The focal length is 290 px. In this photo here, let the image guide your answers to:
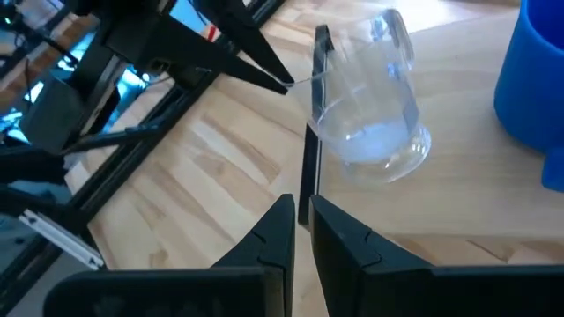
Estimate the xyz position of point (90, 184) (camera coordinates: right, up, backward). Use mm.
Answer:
(-391, -53, -584)

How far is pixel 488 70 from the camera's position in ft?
0.750

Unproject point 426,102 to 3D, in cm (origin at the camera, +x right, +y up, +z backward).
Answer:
(12.2, 4.7, -23.8)

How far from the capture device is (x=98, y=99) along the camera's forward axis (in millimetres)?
161

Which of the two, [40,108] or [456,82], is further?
[456,82]

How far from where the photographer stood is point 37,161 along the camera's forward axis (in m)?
0.490

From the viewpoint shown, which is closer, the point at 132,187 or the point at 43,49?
the point at 132,187

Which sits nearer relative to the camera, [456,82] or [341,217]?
[341,217]

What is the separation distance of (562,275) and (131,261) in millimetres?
544

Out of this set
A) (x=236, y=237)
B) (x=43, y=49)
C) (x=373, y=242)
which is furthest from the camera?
(x=43, y=49)

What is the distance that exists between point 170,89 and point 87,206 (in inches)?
11.40

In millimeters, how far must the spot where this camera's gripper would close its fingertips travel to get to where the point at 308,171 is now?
128

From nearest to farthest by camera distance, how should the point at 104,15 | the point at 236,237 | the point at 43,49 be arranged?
the point at 104,15 < the point at 236,237 < the point at 43,49

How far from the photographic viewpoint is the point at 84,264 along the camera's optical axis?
0.518 metres

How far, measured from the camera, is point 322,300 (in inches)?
12.69

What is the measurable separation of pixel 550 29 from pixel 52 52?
1.602 metres

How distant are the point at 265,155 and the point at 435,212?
11.53 inches

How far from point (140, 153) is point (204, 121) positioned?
5.96 inches

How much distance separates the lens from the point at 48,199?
20.30 inches

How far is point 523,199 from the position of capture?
0.180m

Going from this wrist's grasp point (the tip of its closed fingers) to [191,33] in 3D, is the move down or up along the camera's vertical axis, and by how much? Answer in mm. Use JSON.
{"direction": "up", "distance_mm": 84}

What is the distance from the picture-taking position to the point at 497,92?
0.636 feet

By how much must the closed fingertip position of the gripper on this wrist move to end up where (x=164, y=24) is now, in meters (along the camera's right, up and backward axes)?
(-0.068, 0.086, -0.033)

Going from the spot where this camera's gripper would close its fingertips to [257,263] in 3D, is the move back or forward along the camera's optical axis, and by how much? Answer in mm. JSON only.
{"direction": "back", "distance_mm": 51}

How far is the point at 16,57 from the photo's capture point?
1.275m

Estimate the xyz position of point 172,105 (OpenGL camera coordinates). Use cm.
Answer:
(-22.7, 11.3, -59.9)

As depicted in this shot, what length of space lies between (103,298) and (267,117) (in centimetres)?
46.5
